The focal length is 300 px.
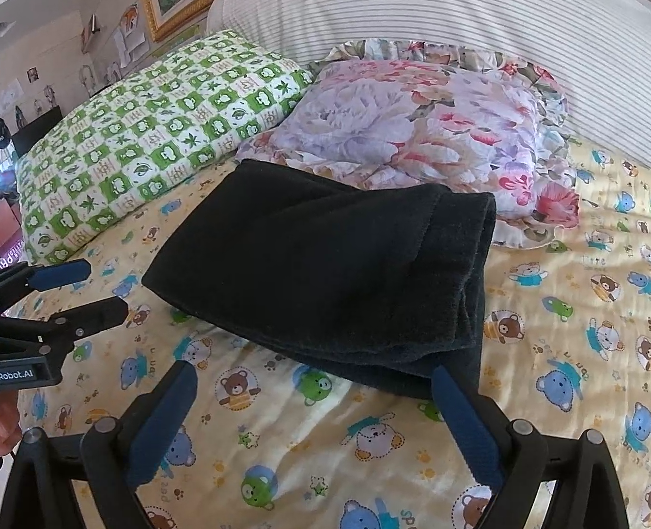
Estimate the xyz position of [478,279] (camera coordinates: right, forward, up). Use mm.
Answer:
(86, 152, -8)

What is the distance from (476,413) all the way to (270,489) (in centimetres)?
12.3

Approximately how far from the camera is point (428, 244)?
5.97 inches

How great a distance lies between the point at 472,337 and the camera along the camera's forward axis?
0.130 meters

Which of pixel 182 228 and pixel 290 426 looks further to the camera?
pixel 182 228

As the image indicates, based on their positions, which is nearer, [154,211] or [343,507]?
[343,507]

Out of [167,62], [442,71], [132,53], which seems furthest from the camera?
[132,53]

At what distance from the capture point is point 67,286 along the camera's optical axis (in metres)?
0.280

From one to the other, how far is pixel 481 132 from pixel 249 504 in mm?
374

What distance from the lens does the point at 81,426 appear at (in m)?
0.147

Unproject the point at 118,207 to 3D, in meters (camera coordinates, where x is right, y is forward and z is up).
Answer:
(-0.307, 0.365, 0.090)

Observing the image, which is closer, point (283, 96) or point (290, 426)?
point (290, 426)

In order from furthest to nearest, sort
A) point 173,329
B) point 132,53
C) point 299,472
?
point 132,53, point 173,329, point 299,472

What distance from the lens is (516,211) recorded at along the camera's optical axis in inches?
9.97

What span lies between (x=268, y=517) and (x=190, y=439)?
71mm

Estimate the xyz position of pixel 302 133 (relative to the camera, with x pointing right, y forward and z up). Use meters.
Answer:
(-0.031, 0.385, 0.181)

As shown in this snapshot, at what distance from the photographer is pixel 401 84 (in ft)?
1.051

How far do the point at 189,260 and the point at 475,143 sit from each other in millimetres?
292

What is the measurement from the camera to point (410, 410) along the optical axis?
15.3cm

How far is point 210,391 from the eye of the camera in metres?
0.175

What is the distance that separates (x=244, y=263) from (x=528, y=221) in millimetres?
261

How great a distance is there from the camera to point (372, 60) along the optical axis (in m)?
0.399

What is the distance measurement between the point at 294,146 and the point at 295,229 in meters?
0.255
